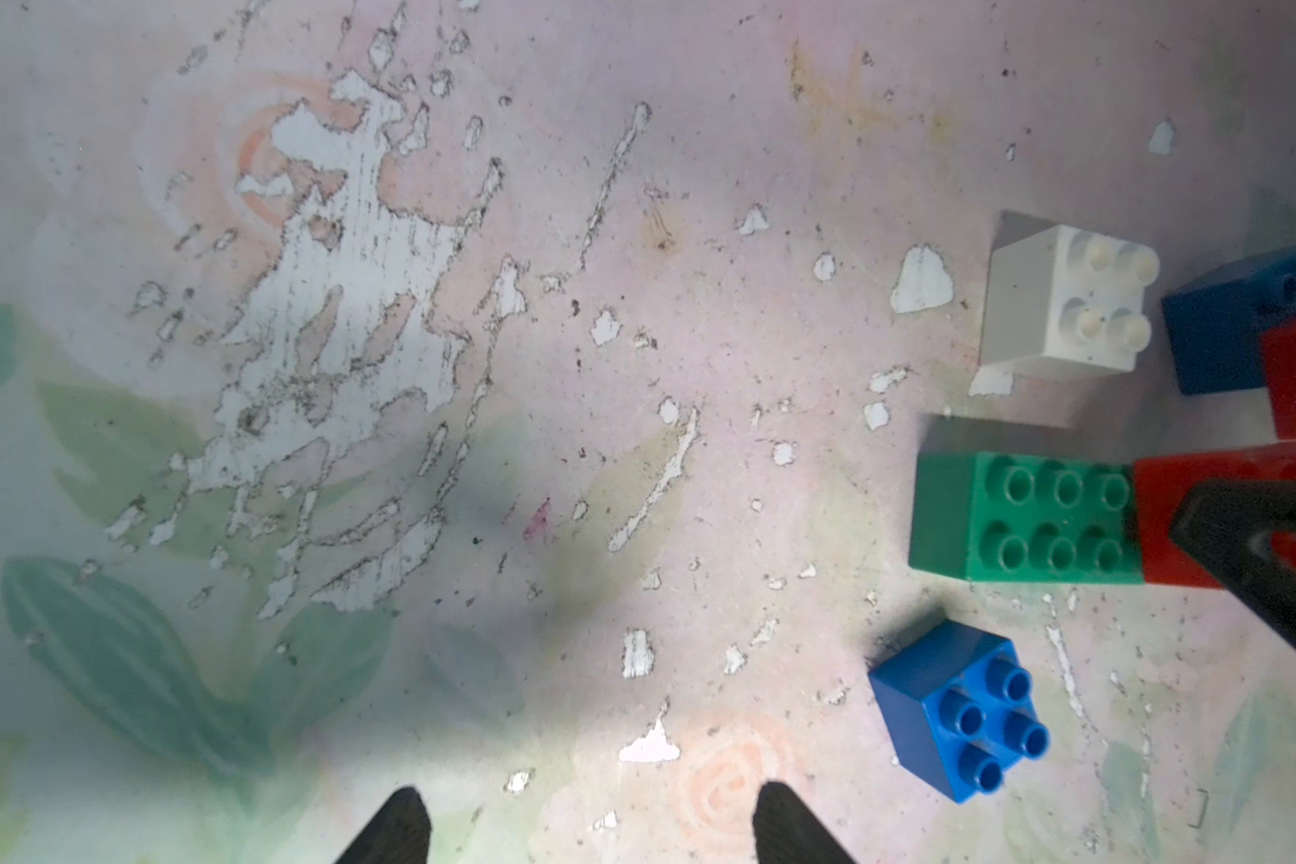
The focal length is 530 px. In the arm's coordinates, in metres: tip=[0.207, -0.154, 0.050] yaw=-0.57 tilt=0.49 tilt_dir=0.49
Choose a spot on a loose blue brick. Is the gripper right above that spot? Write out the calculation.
Loose blue brick: pixel (959, 709)
Spot straight below the gripper: (551, 697)
Gap right in the image ≈ 0.099 m
Gap up in the image ≈ -0.003 m
Image right, in the arm's axes = (cos(yaw), sin(yaw)) = (cos(-0.57), sin(-0.57)) = (0.842, -0.540)
Image up, in the arm's axes = (-sin(yaw), cos(yaw)) = (0.540, 0.842)
Move = gap right × image right + gap up × image up = 0.099 × (0.842, -0.540) + (-0.003) × (0.540, 0.842) = (0.082, -0.056) m
Goal = tip + move = (0.207, -0.154) + (0.082, -0.056) = (0.289, -0.210) m
Distance to move = √(0.082² + (-0.056)²) = 0.099 m
Lined up (within 0.02 m)? 0.099 ≥ 0.02, so no
